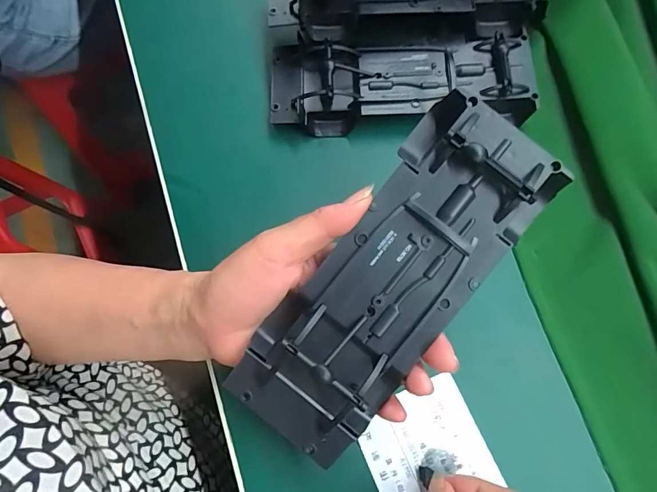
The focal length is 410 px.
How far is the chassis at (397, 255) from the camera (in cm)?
20.9
